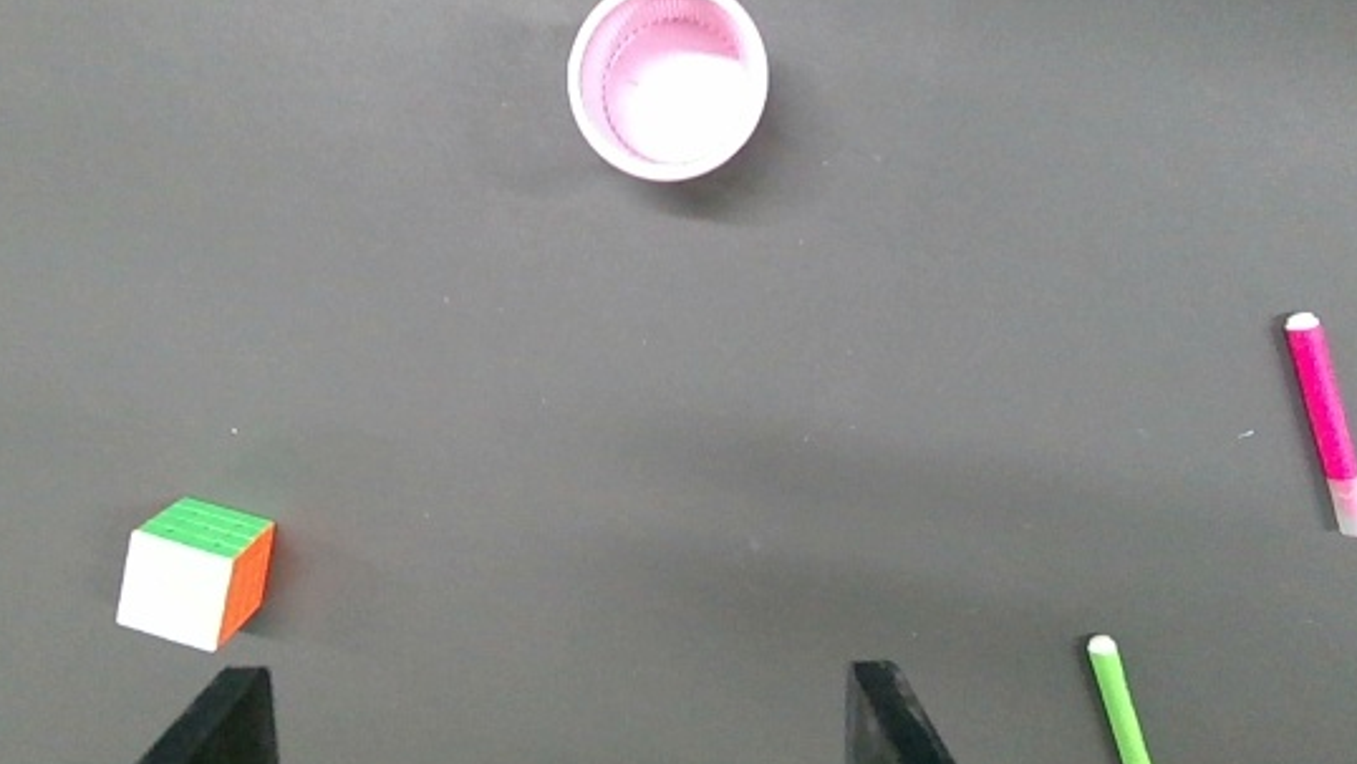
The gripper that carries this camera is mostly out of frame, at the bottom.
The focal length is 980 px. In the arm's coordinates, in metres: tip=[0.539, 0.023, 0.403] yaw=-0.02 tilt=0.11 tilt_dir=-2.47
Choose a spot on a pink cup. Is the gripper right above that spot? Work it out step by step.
Pink cup: pixel (664, 64)
Spot straight below the gripper: (669, 355)
Gap right in the image ≈ 0.000 m
Gap up in the image ≈ 0.160 m
Image right, in the arm's axes = (cos(yaw), sin(yaw)) = (cos(-0.02), sin(-0.02)) = (1.000, -0.020)
Image up, in the arm's axes = (-sin(yaw), cos(yaw)) = (0.020, 1.000)
Move = gap right × image right + gap up × image up = 0.000 × (1.000, -0.020) + 0.160 × (0.020, 1.000) = (0.003, 0.160) m
Target = tip + move = (0.539, 0.023) + (0.003, 0.160) = (0.542, 0.183) m
Length of the move = √(0.003² + 0.160²) = 0.160 m
Lined up (within 0.02 m)? 0.160 ≥ 0.02, so no
